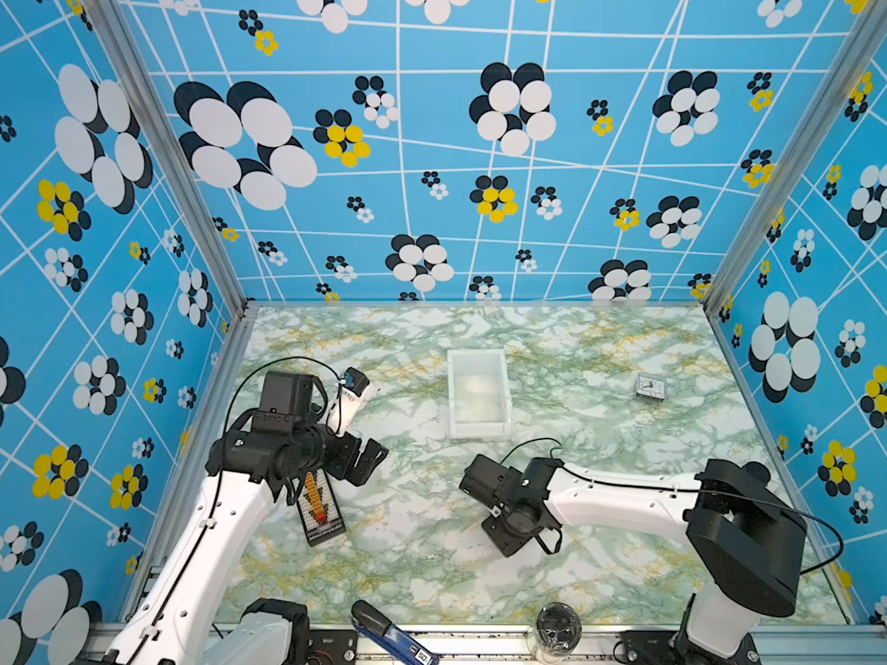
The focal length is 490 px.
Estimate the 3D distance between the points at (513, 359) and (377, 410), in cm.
32.6
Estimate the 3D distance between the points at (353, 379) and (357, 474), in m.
0.135
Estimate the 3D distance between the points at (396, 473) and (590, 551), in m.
0.373
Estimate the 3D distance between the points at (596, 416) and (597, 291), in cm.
36.5
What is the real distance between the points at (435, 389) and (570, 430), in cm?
29.3
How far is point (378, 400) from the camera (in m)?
1.053
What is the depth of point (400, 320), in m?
1.200
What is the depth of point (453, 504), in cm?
90.7
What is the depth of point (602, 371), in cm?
109.5
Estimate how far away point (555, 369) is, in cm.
110.3
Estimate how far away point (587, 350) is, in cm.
113.7
